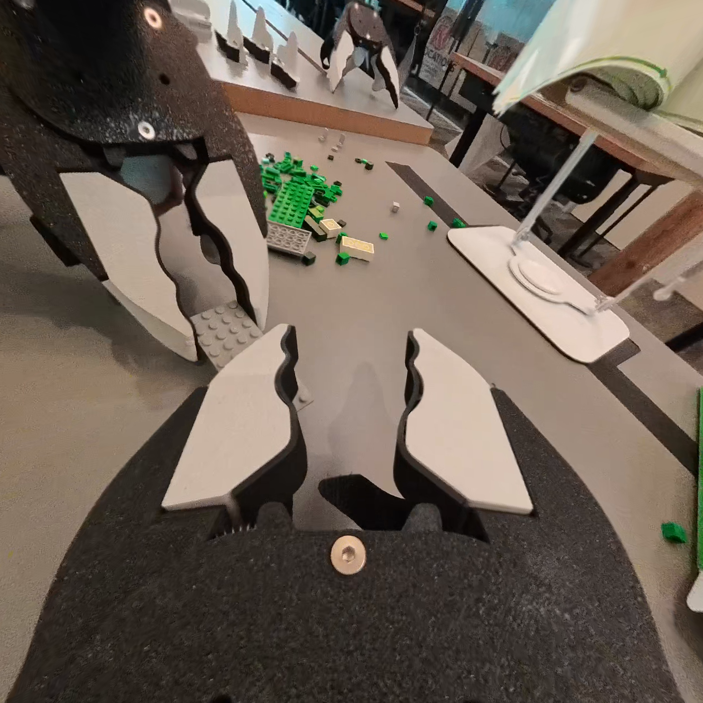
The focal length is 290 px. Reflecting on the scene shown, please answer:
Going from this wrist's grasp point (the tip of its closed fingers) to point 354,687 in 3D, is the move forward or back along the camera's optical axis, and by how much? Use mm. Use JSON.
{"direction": "back", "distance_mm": 106}

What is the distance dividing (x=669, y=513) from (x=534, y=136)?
72.02 inches

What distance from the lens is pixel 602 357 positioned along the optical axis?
320mm

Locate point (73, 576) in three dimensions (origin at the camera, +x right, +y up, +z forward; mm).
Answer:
(-47, -38, 50)

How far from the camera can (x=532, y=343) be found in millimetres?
297

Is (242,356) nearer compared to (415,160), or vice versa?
(242,356)

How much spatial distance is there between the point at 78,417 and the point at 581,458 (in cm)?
32.2

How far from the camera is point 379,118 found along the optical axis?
20.45 inches

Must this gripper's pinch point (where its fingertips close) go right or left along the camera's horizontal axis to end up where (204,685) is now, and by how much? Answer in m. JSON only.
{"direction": "left", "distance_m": 0.019}

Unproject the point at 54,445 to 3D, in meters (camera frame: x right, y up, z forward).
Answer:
(-0.134, -0.043, 0.133)

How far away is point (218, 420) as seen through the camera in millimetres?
79

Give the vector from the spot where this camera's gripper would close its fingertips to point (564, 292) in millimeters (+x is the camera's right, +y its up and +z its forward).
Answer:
(270, 66, 231)

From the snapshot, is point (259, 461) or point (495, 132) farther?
point (495, 132)

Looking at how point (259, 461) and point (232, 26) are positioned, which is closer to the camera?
point (259, 461)

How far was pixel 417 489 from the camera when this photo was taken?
7.1cm

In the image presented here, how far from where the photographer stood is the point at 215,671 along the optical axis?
3.8cm

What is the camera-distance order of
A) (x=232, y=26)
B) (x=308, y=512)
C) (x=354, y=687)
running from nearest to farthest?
(x=354, y=687)
(x=308, y=512)
(x=232, y=26)

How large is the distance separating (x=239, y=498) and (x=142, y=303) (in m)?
0.12

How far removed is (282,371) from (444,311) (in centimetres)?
22.3

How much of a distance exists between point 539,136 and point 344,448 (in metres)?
1.89

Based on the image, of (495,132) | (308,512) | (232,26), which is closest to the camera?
(308,512)

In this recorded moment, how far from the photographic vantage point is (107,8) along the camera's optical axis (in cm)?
11.1

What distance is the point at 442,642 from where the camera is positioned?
0.04 metres

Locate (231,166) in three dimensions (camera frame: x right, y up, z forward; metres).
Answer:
(-0.061, 0.094, 0.150)

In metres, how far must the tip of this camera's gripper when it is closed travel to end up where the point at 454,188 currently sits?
0.48

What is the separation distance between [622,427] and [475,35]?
5.43m

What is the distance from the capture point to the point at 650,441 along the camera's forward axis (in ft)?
0.86
